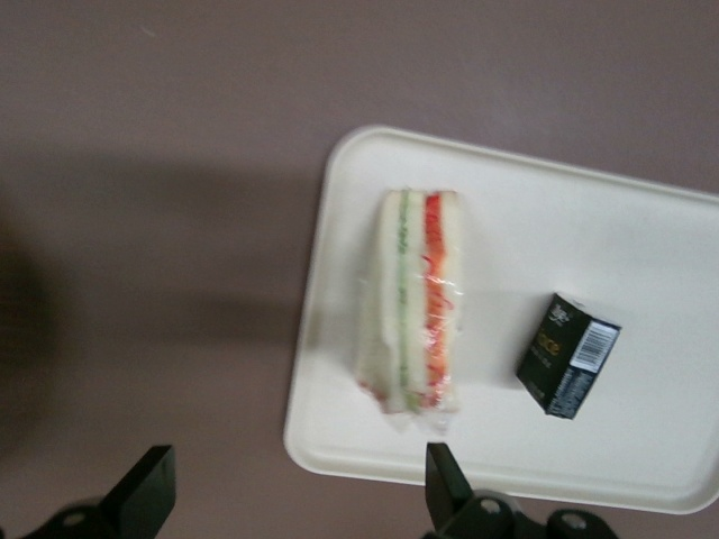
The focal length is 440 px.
<question>Could you check which is nearer to the camera, the surface at (189, 471) or the small black box at (570, 355)?</question>
<answer>the small black box at (570, 355)</answer>
<question>Could you check which is nearer to the camera, the sandwich at (415, 304) or the cream tray at (629, 248)?</question>
<answer>the sandwich</answer>
<question>Could you check which is nearer to the camera, the surface at (200, 375) or the surface at (99, 43)?</question>
<answer>the surface at (99, 43)</answer>
<question>Length of the straight line joining the small black box at (570, 355) and the cream tray at (629, 248)? In cm, please.</question>
<answer>roughly 10.0 cm</answer>
